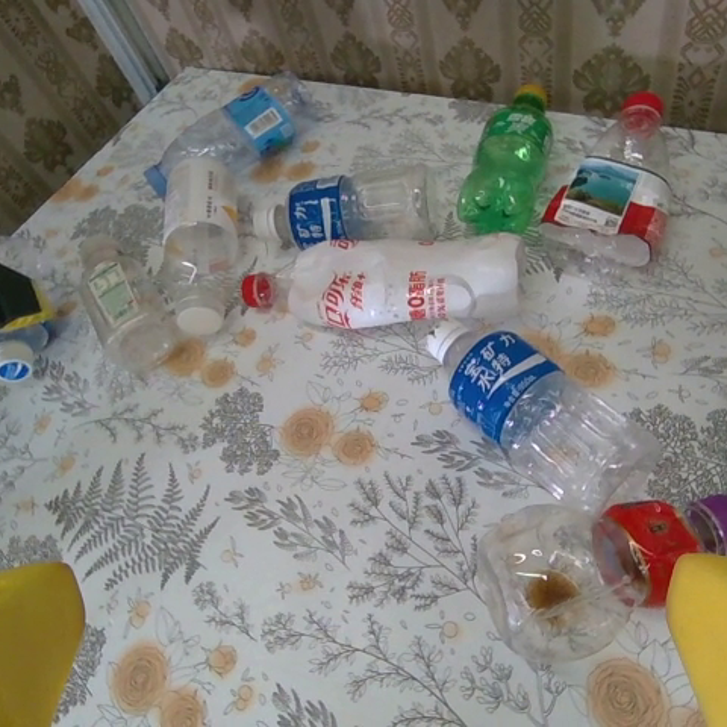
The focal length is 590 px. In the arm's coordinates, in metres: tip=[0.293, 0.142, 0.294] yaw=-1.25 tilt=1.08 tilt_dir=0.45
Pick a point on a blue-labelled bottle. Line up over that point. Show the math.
Blue-labelled bottle: at (561, 435)
Going straight down, the gripper lands at: (504, 724)
Offset right in the image: about 0.056 m
Offset up in the image: about 0.135 m
Image right, in the arm's axes = (cos(yaw), sin(yaw)) = (cos(-1.25), sin(-1.25)) = (0.315, -0.949)
Image up, in the arm's axes = (-sin(yaw), cos(yaw)) = (0.949, 0.315)
Move = offset right * image right + offset up * image up = 0.056 * (0.315, -0.949) + 0.135 * (0.949, 0.315) = (0.146, -0.011) m
New position = tip + move = (0.293, 0.142) + (0.146, -0.011) = (0.439, 0.131) m
Distance to move = sqrt(0.146^2 + (-0.011)^2) = 0.146 m
Lined up before moving (within 0.02 m)? 0.146 >= 0.02, so no
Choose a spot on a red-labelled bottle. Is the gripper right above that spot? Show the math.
Red-labelled bottle: at (641, 538)
Going straight down, the gripper lands at: (504, 724)
Offset right in the image: about 0.083 m
Offset up in the image: about 0.073 m
Image right, in the arm's axes = (cos(yaw), sin(yaw)) = (cos(-1.25), sin(-1.25)) = (0.315, -0.949)
Image up, in the arm's axes = (-sin(yaw), cos(yaw)) = (0.949, 0.315)
Move = offset right * image right + offset up * image up = 0.083 * (0.315, -0.949) + 0.073 * (0.949, 0.315) = (0.095, -0.056) m
New position = tip + move = (0.293, 0.142) + (0.095, -0.056) = (0.388, 0.086) m
Distance to move = sqrt(0.095^2 + (-0.056)^2) = 0.110 m
Lined up (within 0.02 m)? 0.110 >= 0.02, so no
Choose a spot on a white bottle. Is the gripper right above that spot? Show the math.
White bottle: at (344, 283)
Going straight down, the gripper lands at: (504, 724)
Offset right in the image: about -0.076 m
Offset up in the image: about 0.297 m
Image right, in the arm's axes = (cos(yaw), sin(yaw)) = (cos(-1.25), sin(-1.25)) = (0.315, -0.949)
Image up, in the arm's axes = (-sin(yaw), cos(yaw)) = (0.949, 0.315)
Move = offset right * image right + offset up * image up = -0.076 * (0.315, -0.949) + 0.297 * (0.949, 0.315) = (0.258, 0.166) m
New position = tip + move = (0.293, 0.142) + (0.258, 0.166) = (0.551, 0.308) m
Distance to move = sqrt(0.258^2 + 0.166^2) = 0.307 m
Lined up (within 0.02 m)? 0.307 >= 0.02, so no
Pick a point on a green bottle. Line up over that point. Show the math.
Green bottle: at (496, 200)
Going straight down, the gripper lands at: (504, 724)
Offset right in the image: about 0.050 m
Offset up in the image: about 0.346 m
Image right, in the arm's axes = (cos(yaw), sin(yaw)) = (cos(-1.25), sin(-1.25)) = (0.315, -0.949)
Image up, in the arm's axes = (-sin(yaw), cos(yaw)) = (0.949, 0.315)
Move = offset right * image right + offset up * image up = 0.050 * (0.315, -0.949) + 0.346 * (0.949, 0.315) = (0.344, 0.062) m
New position = tip + move = (0.293, 0.142) + (0.344, 0.062) = (0.637, 0.204) m
Distance to move = sqrt(0.344^2 + 0.062^2) = 0.350 m
Lined up before moving (within 0.02 m)? 0.350 >= 0.02, so no
